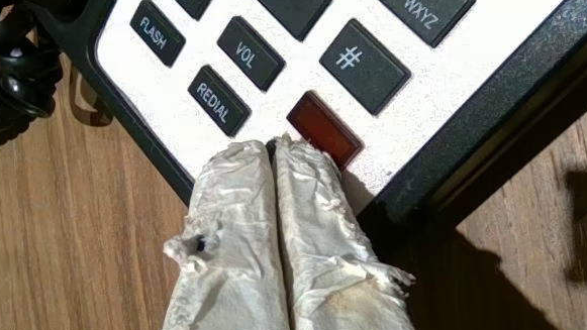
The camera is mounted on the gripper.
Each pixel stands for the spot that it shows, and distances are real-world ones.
* **est. distance pixel (124, 114) to pixel (345, 296):** 8.8 cm
* **Distance (pixel (473, 219), pixel (462, 22)):** 5.5 cm
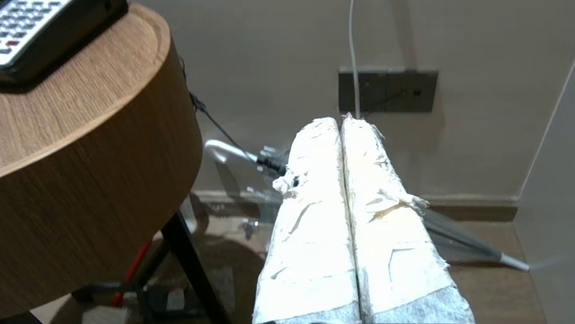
* **est. distance pixel (413, 137) to pixel (489, 210):** 29.4 cm
* **Distance (pixel (566, 146), pixel (93, 267)):** 75.0 cm
